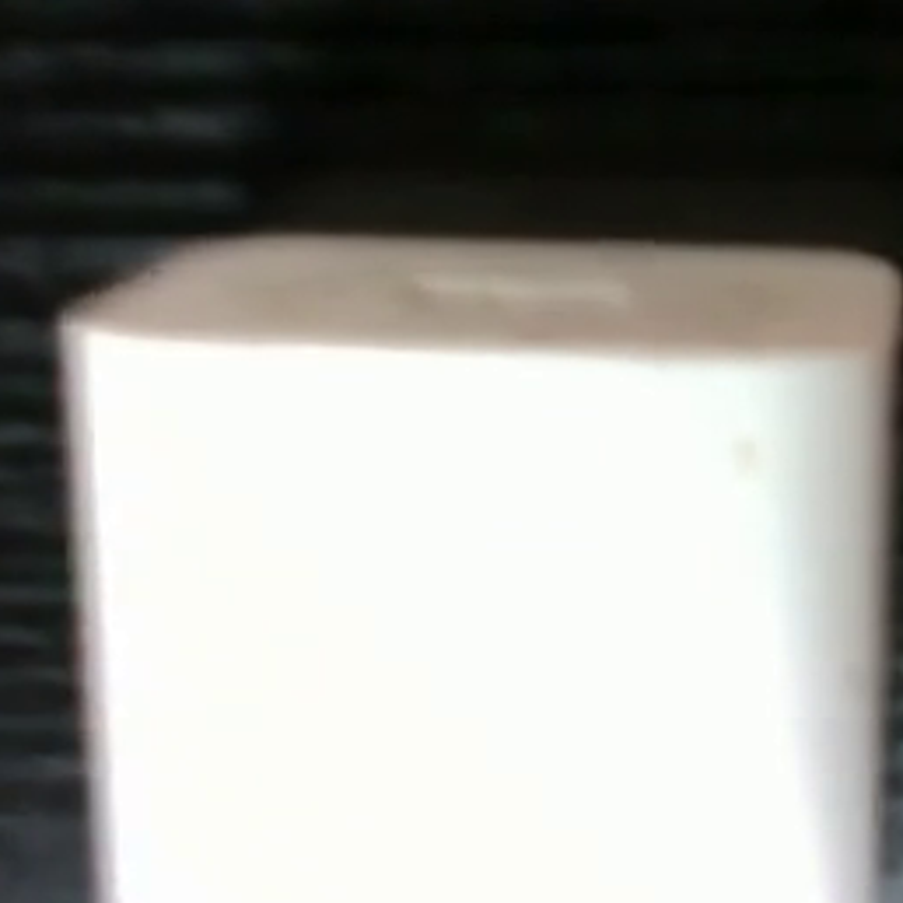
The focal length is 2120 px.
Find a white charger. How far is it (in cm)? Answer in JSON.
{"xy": [481, 551], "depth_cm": 11.5}
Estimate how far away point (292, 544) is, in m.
0.116
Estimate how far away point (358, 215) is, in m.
0.136
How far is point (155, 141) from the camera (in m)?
0.135
